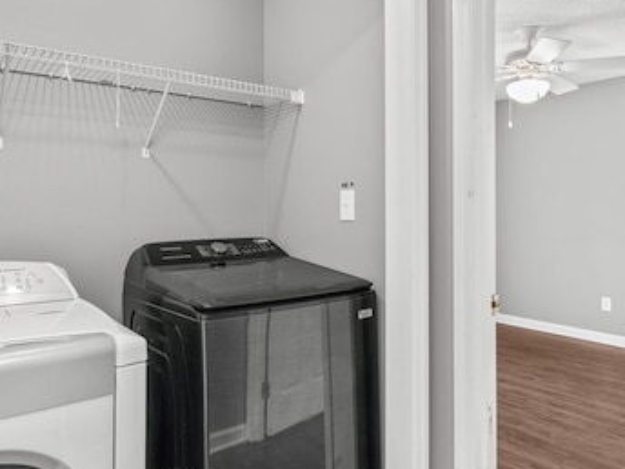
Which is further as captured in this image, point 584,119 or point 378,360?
point 584,119

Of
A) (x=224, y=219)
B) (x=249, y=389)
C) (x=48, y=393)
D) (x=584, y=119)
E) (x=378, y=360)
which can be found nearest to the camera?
(x=48, y=393)

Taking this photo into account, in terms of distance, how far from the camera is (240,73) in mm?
2411

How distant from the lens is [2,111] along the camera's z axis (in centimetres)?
180

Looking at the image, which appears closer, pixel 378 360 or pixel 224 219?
pixel 378 360

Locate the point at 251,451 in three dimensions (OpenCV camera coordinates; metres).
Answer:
(-0.18, 0.64, 1.54)

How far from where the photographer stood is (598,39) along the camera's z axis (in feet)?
12.5

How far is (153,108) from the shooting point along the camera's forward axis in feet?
7.04

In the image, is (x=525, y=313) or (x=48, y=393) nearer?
(x=48, y=393)

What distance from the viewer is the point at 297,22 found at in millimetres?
2249

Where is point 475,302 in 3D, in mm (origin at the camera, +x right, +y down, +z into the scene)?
(487, 203, 1591)

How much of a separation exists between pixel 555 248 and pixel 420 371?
13.7 ft

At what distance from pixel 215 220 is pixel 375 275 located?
85 centimetres

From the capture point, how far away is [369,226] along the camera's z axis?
1875mm

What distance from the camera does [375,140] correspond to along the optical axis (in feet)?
6.07

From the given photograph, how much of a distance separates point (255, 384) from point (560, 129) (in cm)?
464

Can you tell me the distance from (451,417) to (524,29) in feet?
9.47

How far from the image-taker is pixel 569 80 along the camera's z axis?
4107mm

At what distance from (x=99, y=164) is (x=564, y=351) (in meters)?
4.21

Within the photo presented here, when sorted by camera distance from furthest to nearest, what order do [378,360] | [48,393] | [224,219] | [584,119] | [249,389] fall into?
1. [584,119]
2. [224,219]
3. [378,360]
4. [249,389]
5. [48,393]

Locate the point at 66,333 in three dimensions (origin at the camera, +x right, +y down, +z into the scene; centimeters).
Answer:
(-58, 23, 121)

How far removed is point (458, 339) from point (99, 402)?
102 cm

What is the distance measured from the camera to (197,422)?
1470 millimetres
